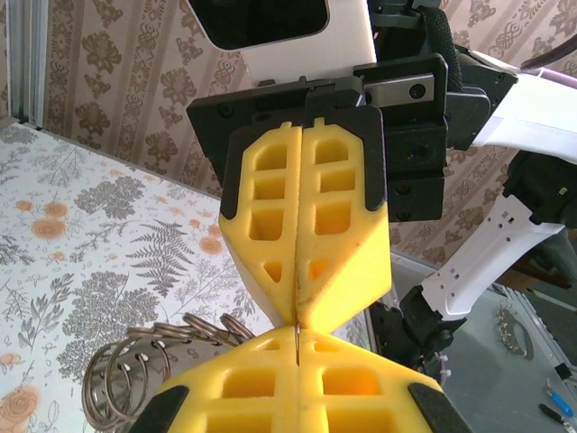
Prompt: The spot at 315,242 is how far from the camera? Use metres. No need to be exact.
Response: 0.09 metres

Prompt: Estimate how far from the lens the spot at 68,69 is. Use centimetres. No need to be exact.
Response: 64 centimetres

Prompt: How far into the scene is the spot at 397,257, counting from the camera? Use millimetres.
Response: 848 millimetres

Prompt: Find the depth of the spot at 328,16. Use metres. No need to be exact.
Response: 0.12 metres

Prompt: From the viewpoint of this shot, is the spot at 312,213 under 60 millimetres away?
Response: No

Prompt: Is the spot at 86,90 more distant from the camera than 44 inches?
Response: No

